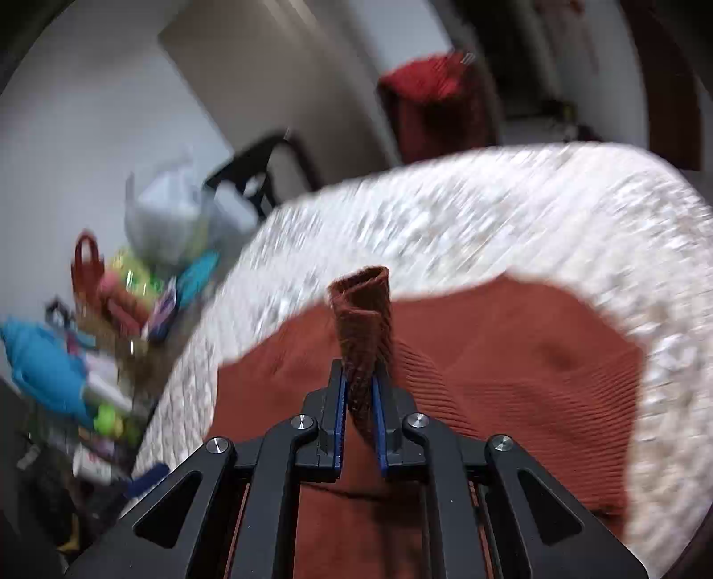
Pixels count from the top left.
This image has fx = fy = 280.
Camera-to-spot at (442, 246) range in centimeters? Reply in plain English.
Somewhere near 28.6 centimeters.

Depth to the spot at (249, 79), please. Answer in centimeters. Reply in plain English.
Close to 75.6 centimeters.

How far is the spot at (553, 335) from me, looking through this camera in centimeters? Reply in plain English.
Maybe 15.4 centimeters.

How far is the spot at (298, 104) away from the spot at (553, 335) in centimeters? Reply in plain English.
About 106.5 centimeters.

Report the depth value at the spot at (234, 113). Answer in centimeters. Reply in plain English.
It's 88.4 centimeters away.

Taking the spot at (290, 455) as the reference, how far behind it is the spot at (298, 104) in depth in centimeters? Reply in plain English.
The spot at (298, 104) is 75.9 centimeters farther back.

